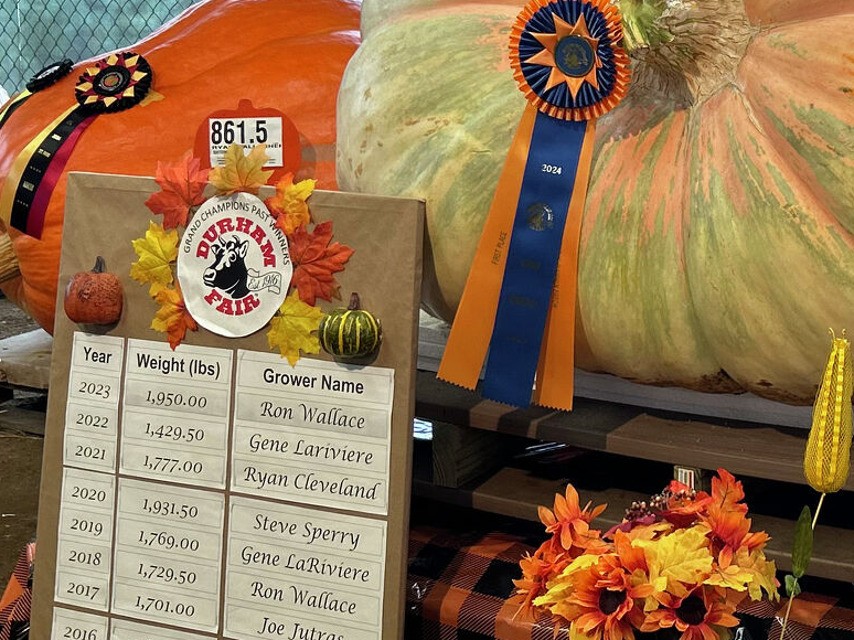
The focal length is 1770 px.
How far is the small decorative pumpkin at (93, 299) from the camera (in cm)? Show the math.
Edge pixels: (72, 277), (115, 326)
Actual size ≈ 8.4 cm
Apparent size = sqrt((115 - 72)^2 + (326 - 277)^2) = 65 px
Distance from the camera = focal length * actual size / apparent size = 1770 * 8.4 / 65 = 228.7 cm
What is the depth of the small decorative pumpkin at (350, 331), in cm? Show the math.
Edge pixels: (352, 292), (352, 363)
Actual size ≈ 8.3 cm
Apparent size = 363 - 292 = 71 px
Distance from the camera = focal length * actual size / apparent size = 1770 * 8.3 / 71 = 206.9 cm
